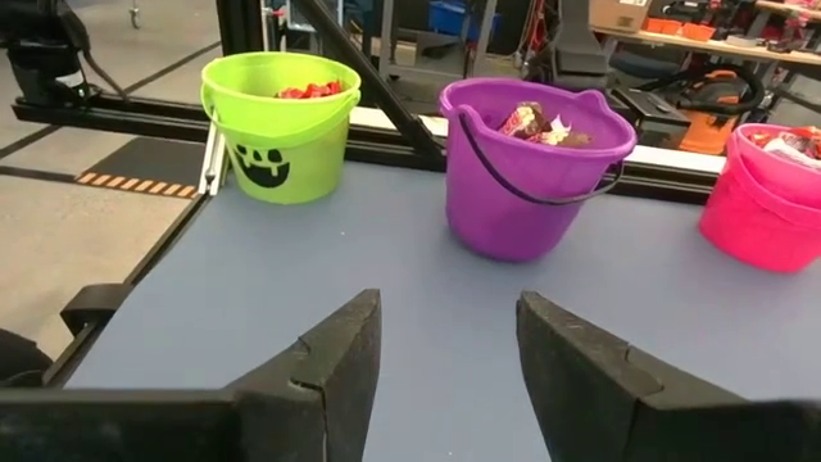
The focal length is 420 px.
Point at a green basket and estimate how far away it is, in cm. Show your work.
Location: (286, 134)
Edge pixels: (220, 128), (347, 128)
Size in pixels = 347 - 220 = 127 px
Actual size ≈ 11.4 cm
Depth = focal length * actual size / size in pixels = 420 * 11.4 / 127 = 37.7 cm
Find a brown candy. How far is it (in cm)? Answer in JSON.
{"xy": [526, 122], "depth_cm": 37.4}
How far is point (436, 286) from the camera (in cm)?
35.7
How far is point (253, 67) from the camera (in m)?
0.44
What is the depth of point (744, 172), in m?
0.41
